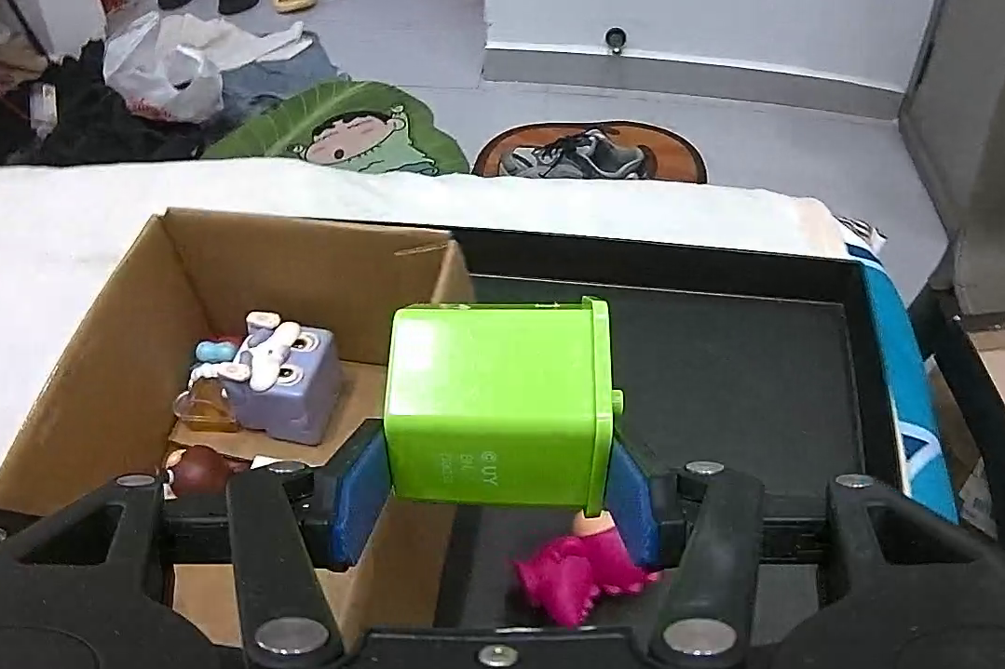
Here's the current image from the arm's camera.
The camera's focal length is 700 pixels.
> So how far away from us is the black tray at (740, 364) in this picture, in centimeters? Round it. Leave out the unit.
35
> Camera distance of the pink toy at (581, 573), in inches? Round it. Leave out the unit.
10
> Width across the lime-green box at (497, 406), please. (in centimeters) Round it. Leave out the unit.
5
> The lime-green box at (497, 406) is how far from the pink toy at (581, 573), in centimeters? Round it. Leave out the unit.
16
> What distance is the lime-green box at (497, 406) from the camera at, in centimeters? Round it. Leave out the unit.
13
